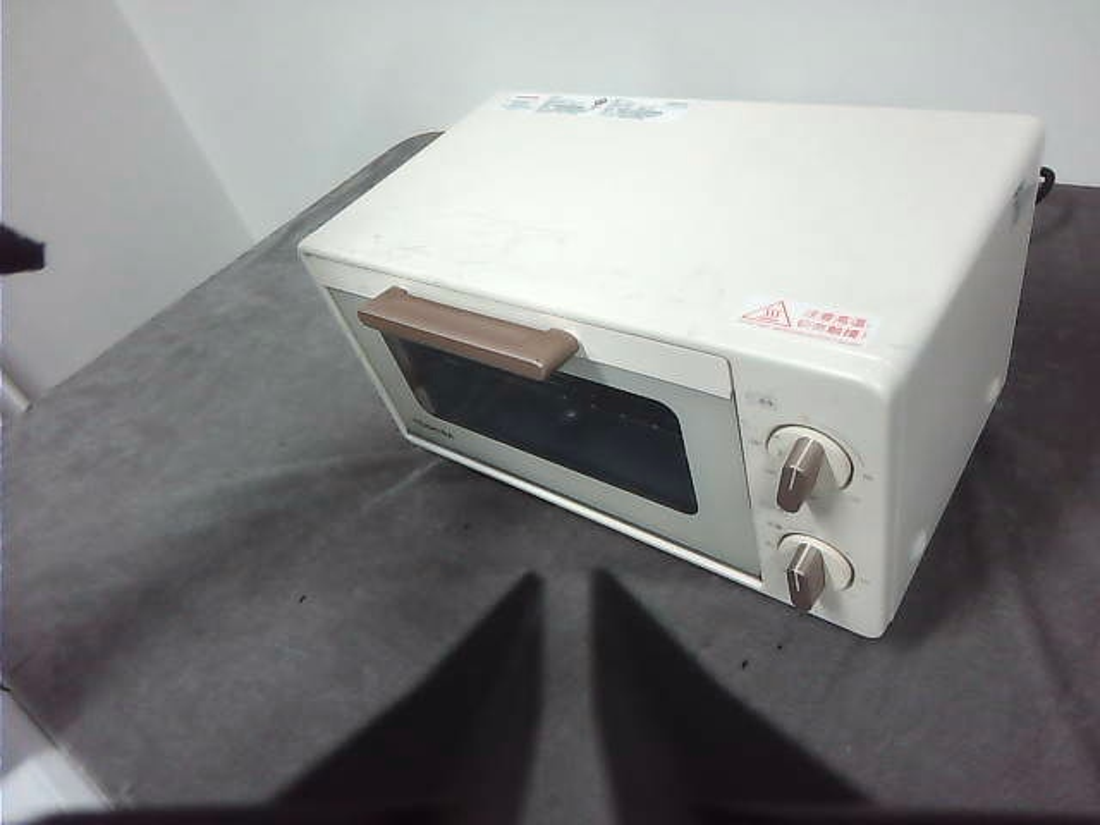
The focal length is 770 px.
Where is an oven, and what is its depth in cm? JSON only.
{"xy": [688, 329], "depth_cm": 32.5}
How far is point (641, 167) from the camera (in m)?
0.433
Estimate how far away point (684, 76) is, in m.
0.789
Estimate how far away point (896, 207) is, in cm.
34.7
